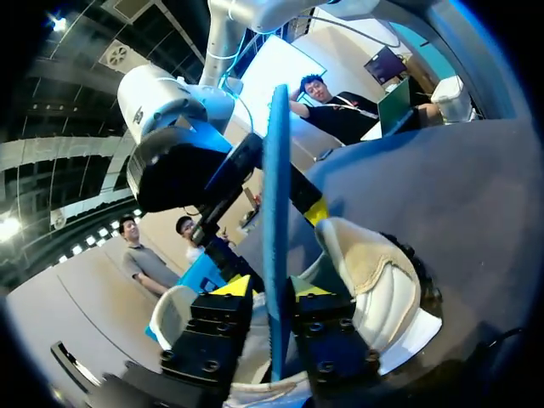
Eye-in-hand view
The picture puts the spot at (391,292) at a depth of sixty-four millimetres.
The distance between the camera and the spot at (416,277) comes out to seventy-two millimetres.
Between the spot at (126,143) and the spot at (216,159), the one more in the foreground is the spot at (216,159).
